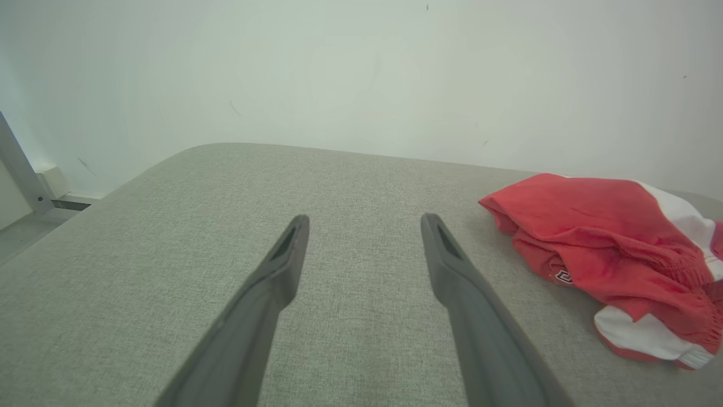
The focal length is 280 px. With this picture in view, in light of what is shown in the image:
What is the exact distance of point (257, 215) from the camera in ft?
0.982

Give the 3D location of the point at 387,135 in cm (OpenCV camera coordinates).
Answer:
(6.1, -18.6, 63.8)

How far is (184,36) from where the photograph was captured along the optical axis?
546 millimetres

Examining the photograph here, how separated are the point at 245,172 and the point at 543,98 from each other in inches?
24.18

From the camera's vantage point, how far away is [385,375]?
0.601 feet

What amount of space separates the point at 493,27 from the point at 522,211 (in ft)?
1.516

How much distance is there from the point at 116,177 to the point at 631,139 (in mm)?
1307

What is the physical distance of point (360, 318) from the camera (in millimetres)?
211

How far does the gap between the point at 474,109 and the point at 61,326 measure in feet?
2.286

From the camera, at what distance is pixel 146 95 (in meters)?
0.614

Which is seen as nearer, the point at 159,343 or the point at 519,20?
the point at 159,343

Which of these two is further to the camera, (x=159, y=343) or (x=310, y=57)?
(x=310, y=57)

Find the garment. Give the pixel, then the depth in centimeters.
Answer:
(599,237), 21.5 centimeters

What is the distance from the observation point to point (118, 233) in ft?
0.898

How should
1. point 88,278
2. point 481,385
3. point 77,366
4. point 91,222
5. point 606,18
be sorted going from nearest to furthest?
1. point 481,385
2. point 77,366
3. point 88,278
4. point 91,222
5. point 606,18

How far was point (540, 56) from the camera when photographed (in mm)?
534

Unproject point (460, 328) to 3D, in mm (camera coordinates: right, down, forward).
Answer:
(27, 30, 73)

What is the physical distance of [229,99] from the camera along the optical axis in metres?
0.612
